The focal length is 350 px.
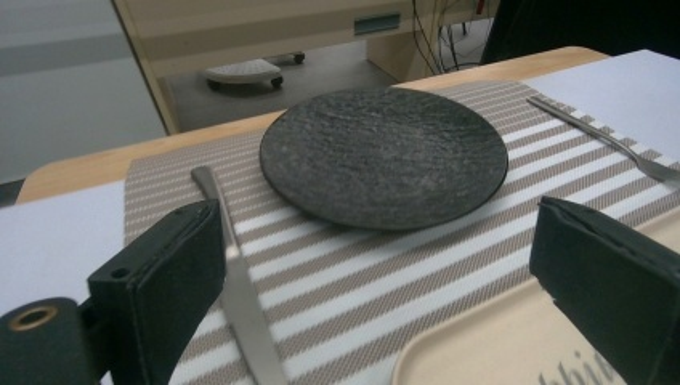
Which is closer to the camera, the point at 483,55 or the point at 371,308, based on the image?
the point at 371,308

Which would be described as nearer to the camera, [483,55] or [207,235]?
[207,235]

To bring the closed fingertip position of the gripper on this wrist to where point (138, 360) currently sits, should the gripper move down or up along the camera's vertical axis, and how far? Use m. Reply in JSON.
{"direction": "down", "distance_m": 0.023}

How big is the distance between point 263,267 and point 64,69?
1193 mm

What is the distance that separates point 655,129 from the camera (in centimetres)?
34.7

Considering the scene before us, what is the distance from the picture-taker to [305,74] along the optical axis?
1.893 meters

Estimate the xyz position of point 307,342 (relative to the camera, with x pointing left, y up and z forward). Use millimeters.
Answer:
(18, -83, 191)

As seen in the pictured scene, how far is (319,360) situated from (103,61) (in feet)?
4.061

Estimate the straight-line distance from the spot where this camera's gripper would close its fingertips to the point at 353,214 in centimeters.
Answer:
13.0

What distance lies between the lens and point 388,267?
22.8 centimetres

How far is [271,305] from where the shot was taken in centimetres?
20.8

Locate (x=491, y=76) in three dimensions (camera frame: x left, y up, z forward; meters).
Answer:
(-0.217, 0.164, 0.493)

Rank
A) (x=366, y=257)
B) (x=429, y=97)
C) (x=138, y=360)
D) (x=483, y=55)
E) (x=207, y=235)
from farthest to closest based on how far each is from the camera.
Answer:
(x=483, y=55) → (x=429, y=97) → (x=366, y=257) → (x=207, y=235) → (x=138, y=360)

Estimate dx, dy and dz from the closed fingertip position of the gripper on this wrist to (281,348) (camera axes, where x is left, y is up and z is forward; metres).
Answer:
(0.042, -0.079, 0.076)

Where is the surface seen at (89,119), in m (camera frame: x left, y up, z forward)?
(0.829, 0.238, 1.141)

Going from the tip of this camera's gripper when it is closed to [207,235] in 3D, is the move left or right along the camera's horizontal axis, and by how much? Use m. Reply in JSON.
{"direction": "left", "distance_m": 0.042}

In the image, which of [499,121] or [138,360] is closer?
[138,360]

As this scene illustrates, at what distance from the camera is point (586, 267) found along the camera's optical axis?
0.068 meters

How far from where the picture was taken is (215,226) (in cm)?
8.8

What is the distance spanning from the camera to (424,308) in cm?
20.4

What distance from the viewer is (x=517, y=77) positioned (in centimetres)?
48.5

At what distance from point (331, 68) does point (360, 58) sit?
0.222 metres

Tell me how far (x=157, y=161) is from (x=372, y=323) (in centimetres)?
25.3

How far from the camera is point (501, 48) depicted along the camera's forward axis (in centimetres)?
135.1

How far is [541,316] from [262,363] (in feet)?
0.516

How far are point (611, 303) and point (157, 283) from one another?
84 mm

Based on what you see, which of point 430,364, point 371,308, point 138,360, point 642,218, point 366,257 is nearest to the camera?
point 138,360
